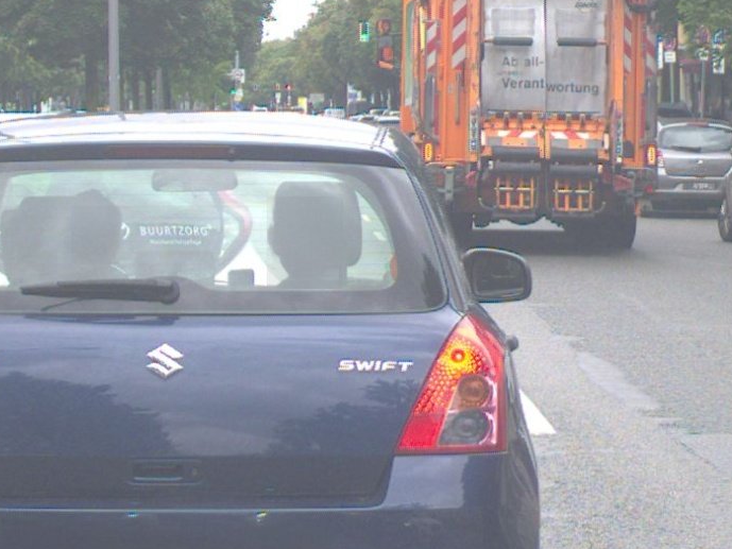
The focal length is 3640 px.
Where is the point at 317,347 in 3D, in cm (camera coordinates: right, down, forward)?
(-11, 16, 800)

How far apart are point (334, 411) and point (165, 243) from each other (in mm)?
567

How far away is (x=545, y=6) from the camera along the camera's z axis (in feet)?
124

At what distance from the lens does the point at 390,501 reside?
7952mm

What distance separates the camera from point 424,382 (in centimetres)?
796

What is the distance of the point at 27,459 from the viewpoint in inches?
311

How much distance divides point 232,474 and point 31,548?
1.51 ft

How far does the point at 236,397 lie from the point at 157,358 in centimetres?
21

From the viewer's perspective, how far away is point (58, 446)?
7.89 m

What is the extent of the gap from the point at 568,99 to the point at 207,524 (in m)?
30.1

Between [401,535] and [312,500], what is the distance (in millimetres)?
210

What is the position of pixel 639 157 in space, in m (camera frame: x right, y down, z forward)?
(2.84, -1.21, 37.89)

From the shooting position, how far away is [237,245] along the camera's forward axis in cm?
791

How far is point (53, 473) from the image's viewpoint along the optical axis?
25.9 feet

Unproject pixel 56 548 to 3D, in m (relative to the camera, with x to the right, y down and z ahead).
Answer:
(-0.67, 0.59, 7.87)

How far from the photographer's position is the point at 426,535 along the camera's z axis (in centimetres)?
788

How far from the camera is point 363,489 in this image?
796 centimetres
